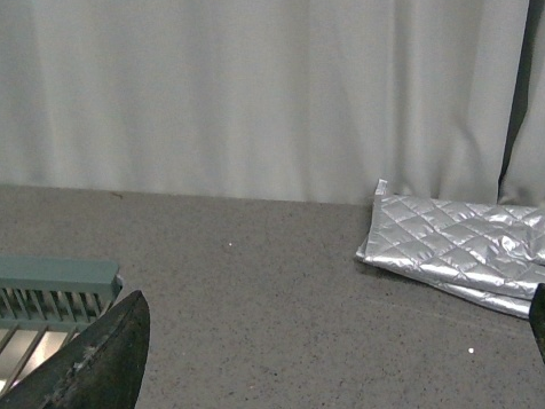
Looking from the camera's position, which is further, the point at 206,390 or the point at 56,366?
the point at 206,390

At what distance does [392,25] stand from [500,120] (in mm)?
183

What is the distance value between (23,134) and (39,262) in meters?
0.29

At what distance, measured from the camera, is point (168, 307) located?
0.48 m

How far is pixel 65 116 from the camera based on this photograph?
0.65m

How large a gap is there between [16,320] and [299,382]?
0.30 metres

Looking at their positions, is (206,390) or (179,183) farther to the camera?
(179,183)

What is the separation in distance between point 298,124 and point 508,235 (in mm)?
298

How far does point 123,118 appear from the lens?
0.64 m

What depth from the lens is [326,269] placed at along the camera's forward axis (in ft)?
1.76

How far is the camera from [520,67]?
0.55 meters

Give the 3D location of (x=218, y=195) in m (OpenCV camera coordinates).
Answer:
(-0.080, -0.013, 0.680)

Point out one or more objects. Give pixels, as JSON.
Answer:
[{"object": "grey-green wire rack", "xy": [6, 319]}]

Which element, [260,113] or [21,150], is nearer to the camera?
[260,113]

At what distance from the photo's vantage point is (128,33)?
0.58 m

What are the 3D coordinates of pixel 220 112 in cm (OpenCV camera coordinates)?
(-6.9, -12.2, 61.7)

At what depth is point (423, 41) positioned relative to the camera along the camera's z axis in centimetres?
54.2

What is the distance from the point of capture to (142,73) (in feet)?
1.98
